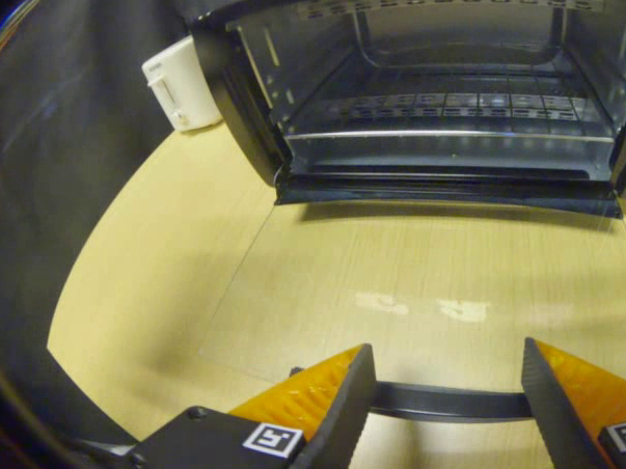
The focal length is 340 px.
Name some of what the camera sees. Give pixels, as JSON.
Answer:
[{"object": "black door handle", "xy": [447, 402]}, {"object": "white appliance", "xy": [181, 84]}, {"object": "wire rack", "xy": [447, 108]}]

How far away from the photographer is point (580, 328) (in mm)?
158

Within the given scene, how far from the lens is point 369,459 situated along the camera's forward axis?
0.17 meters

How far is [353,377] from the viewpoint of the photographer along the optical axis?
0.399 ft

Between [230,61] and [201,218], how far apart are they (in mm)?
195

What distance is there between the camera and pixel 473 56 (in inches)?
11.69

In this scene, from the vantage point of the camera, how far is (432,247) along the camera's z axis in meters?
0.24

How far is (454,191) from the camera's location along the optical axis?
221mm

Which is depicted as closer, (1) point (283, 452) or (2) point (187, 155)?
(1) point (283, 452)

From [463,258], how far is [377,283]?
0.213 feet

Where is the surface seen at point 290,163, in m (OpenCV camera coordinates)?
(-0.021, -0.065, 0.279)

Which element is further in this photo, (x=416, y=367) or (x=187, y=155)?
(x=187, y=155)

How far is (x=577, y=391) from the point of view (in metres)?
0.07

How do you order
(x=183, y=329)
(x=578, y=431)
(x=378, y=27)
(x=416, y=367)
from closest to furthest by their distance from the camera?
1. (x=578, y=431)
2. (x=416, y=367)
3. (x=183, y=329)
4. (x=378, y=27)

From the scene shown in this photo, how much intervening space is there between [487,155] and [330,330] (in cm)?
18.0

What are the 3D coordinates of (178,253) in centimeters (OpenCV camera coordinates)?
(-14.5, 2.3, 33.6)

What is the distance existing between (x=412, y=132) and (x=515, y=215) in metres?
0.11

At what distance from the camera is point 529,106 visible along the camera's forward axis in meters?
0.22
